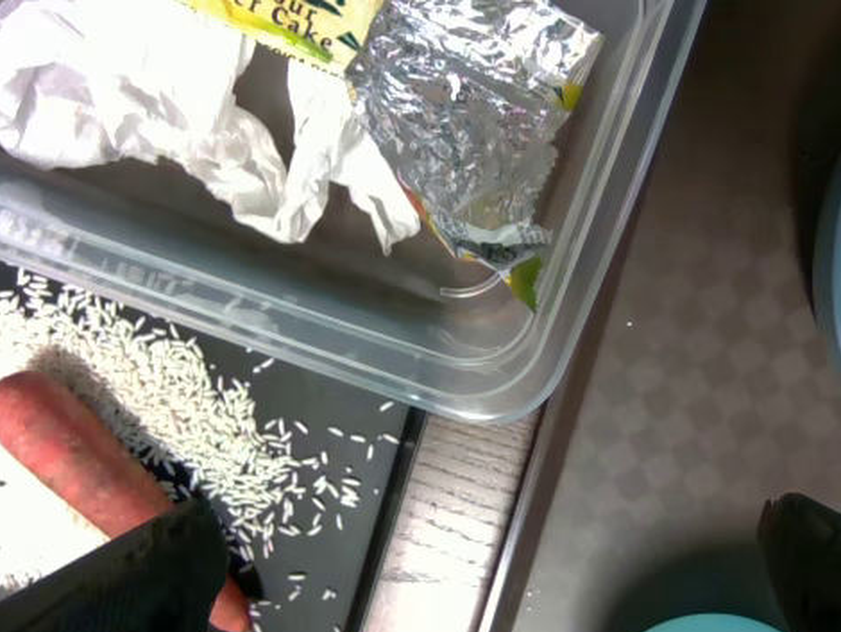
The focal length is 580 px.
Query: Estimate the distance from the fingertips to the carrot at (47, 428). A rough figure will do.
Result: The Euclidean distance from the gripper fingertips to the carrot at (47, 428) is 8 inches.
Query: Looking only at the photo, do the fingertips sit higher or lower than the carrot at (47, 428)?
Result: The fingertips are lower in the photo.
